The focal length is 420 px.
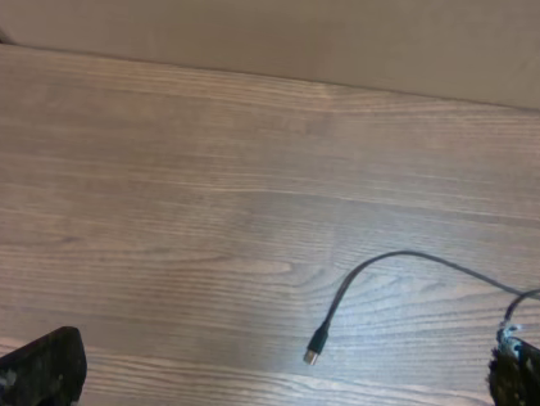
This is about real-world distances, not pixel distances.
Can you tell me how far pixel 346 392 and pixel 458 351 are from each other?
0.14 meters

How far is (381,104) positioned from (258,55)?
17.9 cm

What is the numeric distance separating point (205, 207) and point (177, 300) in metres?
0.12

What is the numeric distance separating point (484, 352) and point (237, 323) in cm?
28.7

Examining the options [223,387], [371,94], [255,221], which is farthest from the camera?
[371,94]

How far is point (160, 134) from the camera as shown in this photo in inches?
21.85

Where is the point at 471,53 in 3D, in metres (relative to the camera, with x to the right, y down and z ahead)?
(0.240, -0.178, 0.481)

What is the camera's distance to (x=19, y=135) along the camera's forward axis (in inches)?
21.88

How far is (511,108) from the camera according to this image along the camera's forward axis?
0.56 metres

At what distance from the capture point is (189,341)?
0.47 metres

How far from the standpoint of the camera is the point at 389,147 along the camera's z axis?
21.52 inches

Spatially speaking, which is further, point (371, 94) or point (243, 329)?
point (371, 94)

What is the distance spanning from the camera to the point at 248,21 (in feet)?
1.61

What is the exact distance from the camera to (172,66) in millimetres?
588

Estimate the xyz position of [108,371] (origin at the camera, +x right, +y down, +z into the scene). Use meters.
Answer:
(-0.177, 0.186, 0.465)

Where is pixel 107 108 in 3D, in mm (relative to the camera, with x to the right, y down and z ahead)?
(-216, -125, 567)

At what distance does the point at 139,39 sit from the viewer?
21.74 inches

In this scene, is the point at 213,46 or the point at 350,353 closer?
the point at 350,353

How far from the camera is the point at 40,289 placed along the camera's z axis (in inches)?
19.44

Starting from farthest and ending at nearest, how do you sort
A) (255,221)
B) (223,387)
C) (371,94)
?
(371,94) → (255,221) → (223,387)

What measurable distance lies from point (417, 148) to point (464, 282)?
18.2cm

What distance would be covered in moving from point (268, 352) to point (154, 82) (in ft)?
1.26

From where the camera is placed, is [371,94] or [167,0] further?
[371,94]
